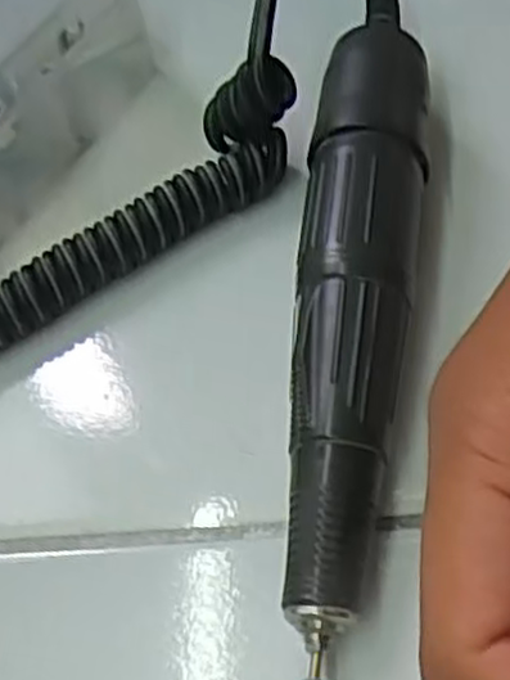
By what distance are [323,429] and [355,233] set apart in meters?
0.04

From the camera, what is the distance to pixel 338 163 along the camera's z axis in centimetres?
21.3

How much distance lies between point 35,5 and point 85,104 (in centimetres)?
2.5

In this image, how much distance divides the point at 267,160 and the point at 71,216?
0.193ft

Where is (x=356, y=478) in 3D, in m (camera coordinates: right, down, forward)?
(0.020, 0.028, 0.181)

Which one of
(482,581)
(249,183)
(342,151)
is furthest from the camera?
(249,183)

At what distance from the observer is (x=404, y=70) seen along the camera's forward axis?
229mm

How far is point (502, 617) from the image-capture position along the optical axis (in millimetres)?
123

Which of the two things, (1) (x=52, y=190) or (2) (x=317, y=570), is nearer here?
(2) (x=317, y=570)

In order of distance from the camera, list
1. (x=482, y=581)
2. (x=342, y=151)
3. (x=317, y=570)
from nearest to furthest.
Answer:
(x=482, y=581) → (x=317, y=570) → (x=342, y=151)

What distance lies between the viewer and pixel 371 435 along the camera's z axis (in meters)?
0.18

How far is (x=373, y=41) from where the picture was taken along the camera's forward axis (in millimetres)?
229

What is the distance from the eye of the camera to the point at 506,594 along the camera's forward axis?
124 millimetres

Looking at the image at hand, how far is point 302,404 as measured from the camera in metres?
0.19

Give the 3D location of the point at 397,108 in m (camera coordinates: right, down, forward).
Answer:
(0.034, -0.053, 0.221)

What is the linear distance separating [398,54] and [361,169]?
0.126ft

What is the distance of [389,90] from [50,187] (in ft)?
0.31

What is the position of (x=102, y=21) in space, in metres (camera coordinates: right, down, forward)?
(-0.038, -0.081, 0.259)

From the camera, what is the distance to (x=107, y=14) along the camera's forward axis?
0.26 m

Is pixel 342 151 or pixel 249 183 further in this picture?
pixel 249 183

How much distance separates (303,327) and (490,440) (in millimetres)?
71

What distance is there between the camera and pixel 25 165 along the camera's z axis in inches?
10.04
